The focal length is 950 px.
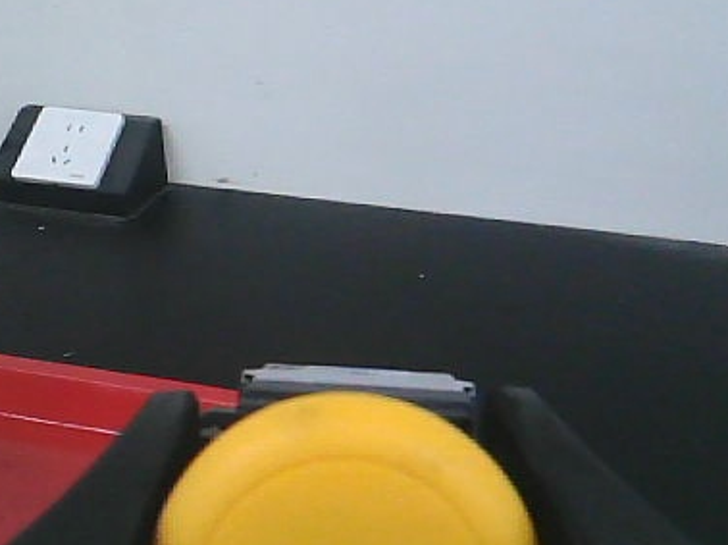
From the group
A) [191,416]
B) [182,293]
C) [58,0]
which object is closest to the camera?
[191,416]

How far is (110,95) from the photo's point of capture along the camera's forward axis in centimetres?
92.4

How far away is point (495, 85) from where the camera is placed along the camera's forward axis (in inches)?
32.69

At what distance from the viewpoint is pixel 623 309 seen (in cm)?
74.7

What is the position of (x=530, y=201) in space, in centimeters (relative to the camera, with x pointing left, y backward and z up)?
(-15.2, -87.4, 6.5)

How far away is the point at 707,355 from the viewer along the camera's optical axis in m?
0.694

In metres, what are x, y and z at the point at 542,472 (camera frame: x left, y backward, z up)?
(-0.018, -0.096, -0.020)

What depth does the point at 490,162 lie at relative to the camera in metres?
0.866

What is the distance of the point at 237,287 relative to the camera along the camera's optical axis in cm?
76.4

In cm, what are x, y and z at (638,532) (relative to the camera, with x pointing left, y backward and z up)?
(-2.4, -8.7, -2.3)

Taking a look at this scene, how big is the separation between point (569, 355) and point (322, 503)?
2.022ft

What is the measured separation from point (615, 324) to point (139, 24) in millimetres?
506

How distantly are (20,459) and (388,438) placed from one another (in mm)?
525

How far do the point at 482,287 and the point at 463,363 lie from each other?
110 mm

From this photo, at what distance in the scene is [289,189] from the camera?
3.034ft

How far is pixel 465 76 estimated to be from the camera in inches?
32.79

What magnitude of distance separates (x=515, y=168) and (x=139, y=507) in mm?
797

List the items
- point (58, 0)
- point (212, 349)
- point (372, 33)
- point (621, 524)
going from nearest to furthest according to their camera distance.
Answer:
point (621, 524) → point (212, 349) → point (372, 33) → point (58, 0)

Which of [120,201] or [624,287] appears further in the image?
[120,201]

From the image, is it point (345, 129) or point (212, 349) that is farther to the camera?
point (345, 129)

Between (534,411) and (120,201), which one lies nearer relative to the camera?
(534,411)

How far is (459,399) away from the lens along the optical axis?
138 millimetres

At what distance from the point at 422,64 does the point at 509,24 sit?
8.3 cm
